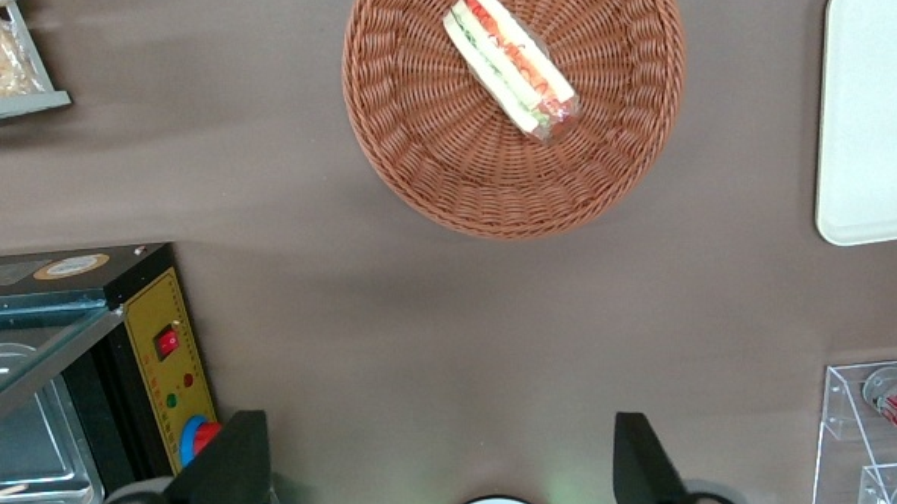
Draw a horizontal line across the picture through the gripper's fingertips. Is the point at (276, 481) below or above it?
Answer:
Below
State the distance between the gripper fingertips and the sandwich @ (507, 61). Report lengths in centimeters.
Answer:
35.1
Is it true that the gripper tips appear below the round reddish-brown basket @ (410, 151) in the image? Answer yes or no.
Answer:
Yes
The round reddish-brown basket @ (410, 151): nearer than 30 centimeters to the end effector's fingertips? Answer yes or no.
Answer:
No
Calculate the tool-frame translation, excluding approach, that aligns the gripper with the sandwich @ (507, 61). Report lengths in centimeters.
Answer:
right by 2.8, up by 13.4
